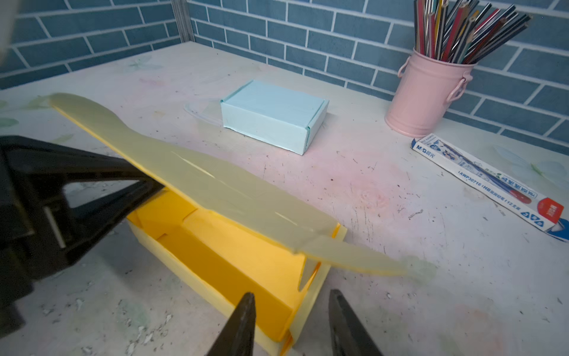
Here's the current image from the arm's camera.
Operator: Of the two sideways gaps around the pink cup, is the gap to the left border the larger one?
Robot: Yes
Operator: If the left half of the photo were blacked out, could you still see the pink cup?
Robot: Yes
